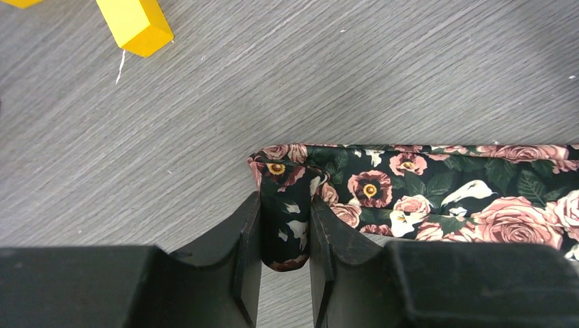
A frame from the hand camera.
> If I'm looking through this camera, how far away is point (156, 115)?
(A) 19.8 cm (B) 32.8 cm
(A)
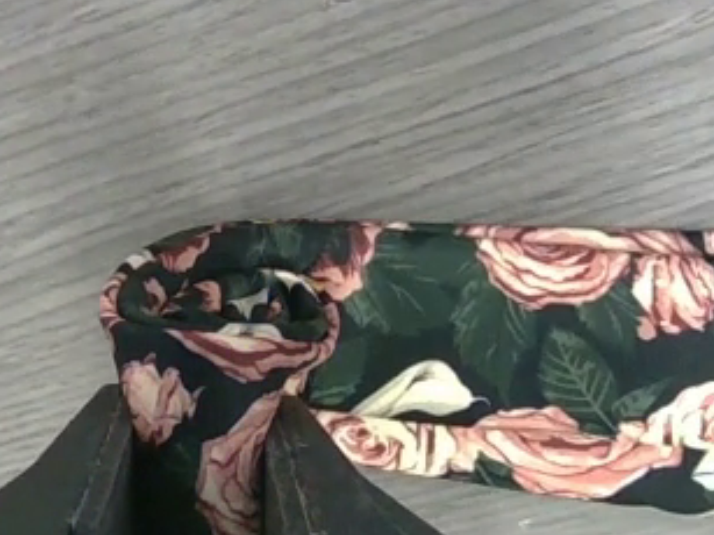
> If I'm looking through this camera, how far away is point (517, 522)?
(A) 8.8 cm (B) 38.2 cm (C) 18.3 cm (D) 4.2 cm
(C)
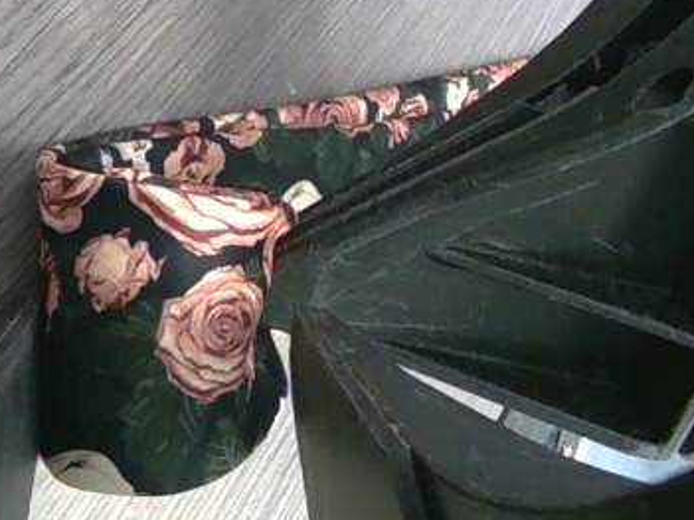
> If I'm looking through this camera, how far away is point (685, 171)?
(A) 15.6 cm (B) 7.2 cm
(A)
